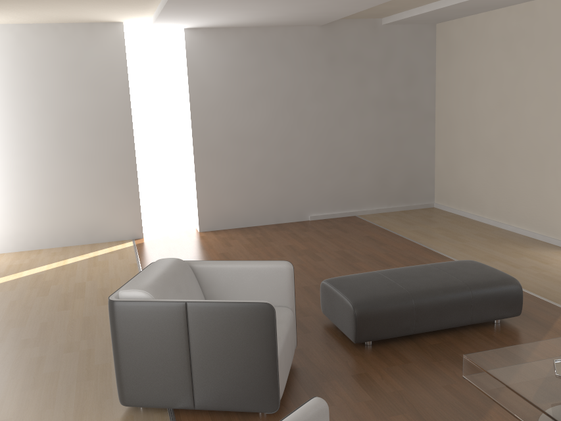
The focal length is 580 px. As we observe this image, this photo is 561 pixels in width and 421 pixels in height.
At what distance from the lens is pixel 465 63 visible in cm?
737

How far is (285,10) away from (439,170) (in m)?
3.44

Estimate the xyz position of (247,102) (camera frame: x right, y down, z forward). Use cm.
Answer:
(-42, -136, 736)

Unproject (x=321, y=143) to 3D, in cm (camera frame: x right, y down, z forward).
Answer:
(54, -89, 774)

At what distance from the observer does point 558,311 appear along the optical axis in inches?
172

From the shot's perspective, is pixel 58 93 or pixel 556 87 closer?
pixel 556 87

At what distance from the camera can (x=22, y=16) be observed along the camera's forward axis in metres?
5.95

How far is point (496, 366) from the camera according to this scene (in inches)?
114

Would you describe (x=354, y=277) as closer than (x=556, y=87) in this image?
Yes

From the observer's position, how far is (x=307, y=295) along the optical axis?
4.93 metres

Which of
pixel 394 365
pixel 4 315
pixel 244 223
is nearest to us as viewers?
pixel 394 365

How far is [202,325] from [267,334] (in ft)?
1.10

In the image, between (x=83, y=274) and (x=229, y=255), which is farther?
(x=229, y=255)

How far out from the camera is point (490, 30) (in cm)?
686

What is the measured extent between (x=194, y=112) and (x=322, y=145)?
175 cm

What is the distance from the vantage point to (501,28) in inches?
263

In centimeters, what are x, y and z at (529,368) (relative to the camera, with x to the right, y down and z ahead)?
(122, 77, 288)

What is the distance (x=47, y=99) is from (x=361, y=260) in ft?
13.2

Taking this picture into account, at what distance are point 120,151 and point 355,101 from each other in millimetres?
3117

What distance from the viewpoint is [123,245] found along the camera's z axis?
698 centimetres

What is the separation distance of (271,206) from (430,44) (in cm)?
308

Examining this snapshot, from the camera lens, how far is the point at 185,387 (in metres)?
3.07

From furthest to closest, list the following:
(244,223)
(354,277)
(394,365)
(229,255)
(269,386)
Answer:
(244,223)
(229,255)
(354,277)
(394,365)
(269,386)
